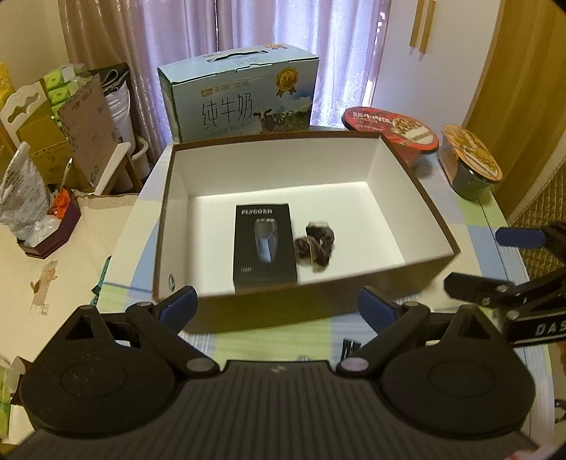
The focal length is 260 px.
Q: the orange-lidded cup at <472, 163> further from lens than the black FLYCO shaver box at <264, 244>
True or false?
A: True
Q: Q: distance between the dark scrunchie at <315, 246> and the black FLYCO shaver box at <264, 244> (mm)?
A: 66mm
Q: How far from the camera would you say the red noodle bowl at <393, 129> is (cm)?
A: 45.9cm
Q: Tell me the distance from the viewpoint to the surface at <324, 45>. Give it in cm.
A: 106.6cm
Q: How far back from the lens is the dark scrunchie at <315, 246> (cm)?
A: 34.3cm
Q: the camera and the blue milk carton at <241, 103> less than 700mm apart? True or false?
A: True
